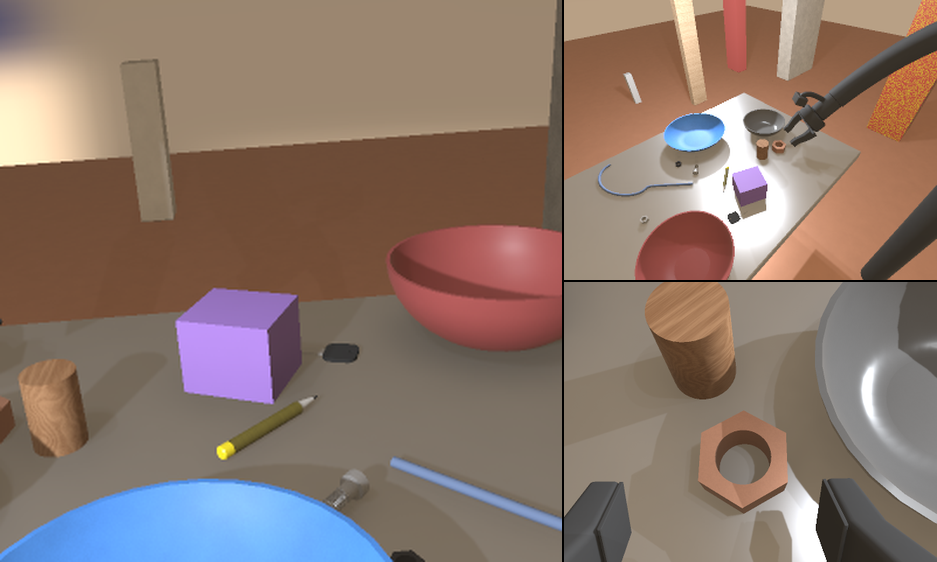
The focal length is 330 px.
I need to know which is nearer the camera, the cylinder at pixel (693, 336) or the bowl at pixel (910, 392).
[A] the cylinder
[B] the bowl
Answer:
[A] the cylinder
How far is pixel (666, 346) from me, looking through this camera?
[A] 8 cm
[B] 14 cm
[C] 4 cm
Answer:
[B] 14 cm
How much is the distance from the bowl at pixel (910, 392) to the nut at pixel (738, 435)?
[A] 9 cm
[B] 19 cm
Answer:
[A] 9 cm
